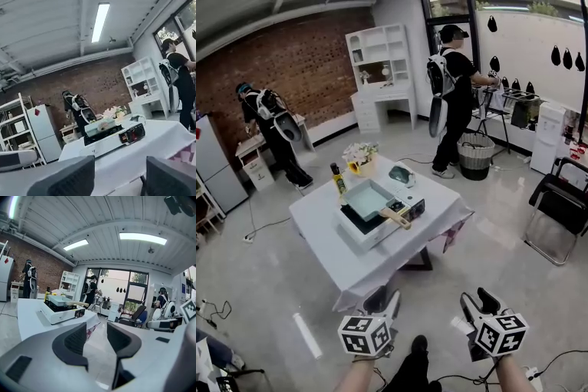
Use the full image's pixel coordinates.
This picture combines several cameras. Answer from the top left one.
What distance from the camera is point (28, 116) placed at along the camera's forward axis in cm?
304.0

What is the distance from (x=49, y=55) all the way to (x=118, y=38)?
2.335m

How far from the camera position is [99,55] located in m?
3.783

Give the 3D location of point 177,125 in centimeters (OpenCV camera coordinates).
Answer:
(41.1, 14.6, 51.6)

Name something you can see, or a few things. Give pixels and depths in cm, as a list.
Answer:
- stove (118, 135): 53.7 cm

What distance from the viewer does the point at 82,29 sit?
99.54 inches

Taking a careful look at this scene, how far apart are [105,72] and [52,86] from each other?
1.852m

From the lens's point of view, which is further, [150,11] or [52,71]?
[52,71]

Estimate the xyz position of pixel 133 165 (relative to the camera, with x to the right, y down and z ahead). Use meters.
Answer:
(0.145, 0.296, 0.449)

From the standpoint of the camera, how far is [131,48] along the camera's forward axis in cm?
389.6

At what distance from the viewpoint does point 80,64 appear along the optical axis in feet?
13.088

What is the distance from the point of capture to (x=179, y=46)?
2446 mm

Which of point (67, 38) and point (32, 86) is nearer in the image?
point (67, 38)

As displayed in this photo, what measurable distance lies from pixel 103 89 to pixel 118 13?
2.322m

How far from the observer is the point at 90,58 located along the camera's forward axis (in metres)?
3.743

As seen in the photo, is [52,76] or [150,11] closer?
[150,11]

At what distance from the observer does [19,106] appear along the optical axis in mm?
3427

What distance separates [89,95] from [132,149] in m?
3.440
